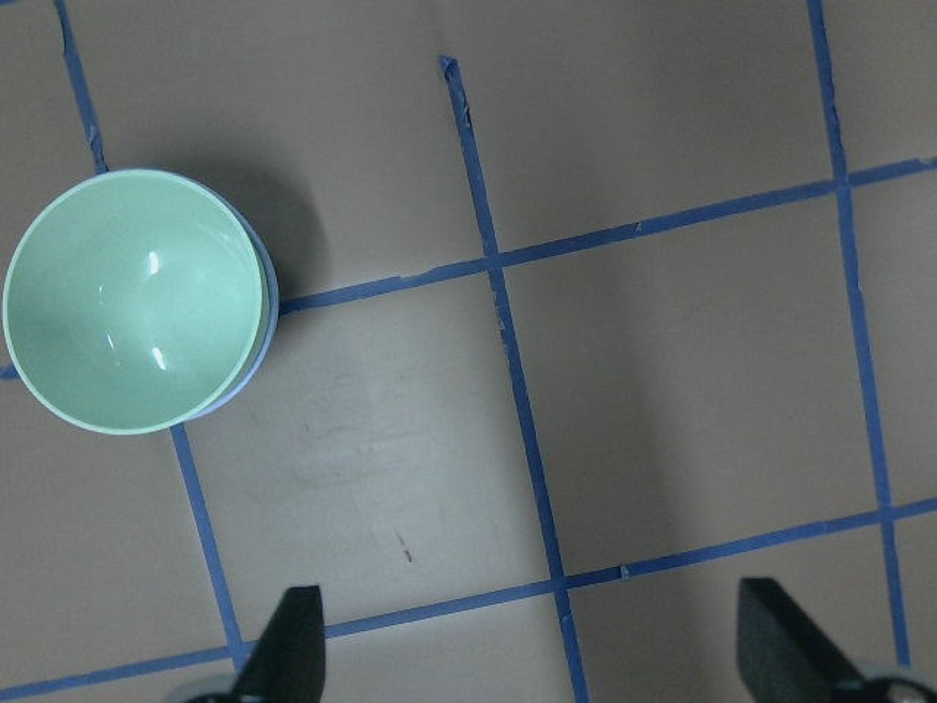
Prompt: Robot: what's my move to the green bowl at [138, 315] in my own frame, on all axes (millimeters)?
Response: 234 to the left / 52 up / 295 forward

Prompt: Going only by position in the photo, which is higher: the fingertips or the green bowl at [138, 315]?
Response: the green bowl at [138, 315]

